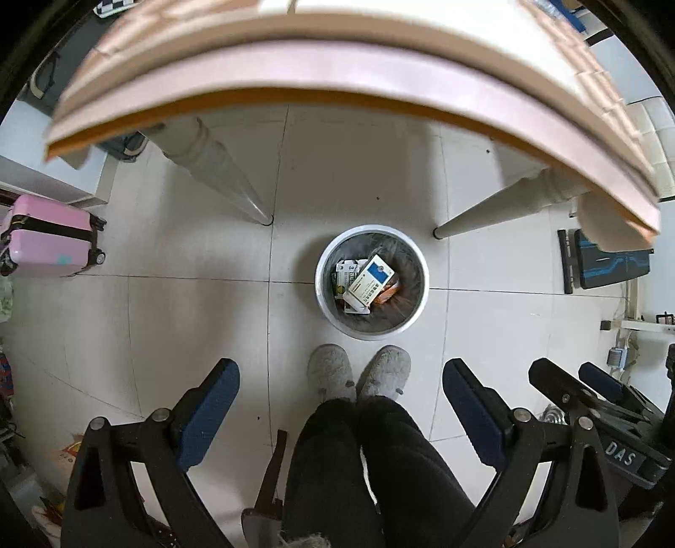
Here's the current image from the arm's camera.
Input: Could you estimate how far point 404,322 is from the camera (cm)?
Output: 52.8 cm
Input: What distance separates point 468,287 from the camera (cm)?
Output: 81.0 cm
Input: what is distance of point 530,232 to the camera
(Unit: cm)
Output: 83.6 cm
